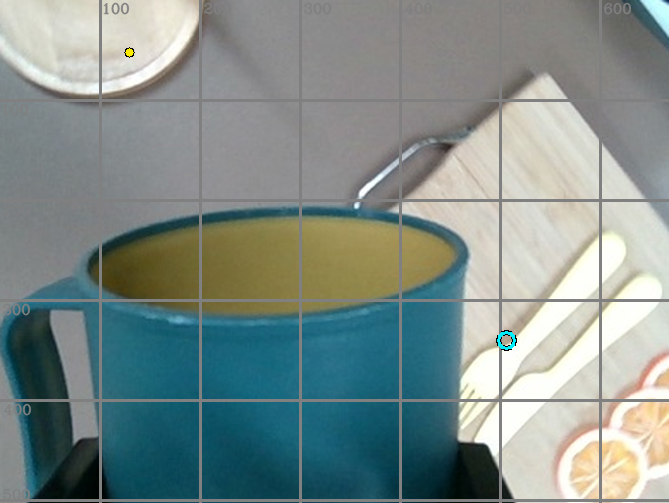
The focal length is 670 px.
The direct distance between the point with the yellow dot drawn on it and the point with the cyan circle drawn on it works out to 29 cm.
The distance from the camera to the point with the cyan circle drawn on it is 43 cm.
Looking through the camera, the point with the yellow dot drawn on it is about 40 cm away.
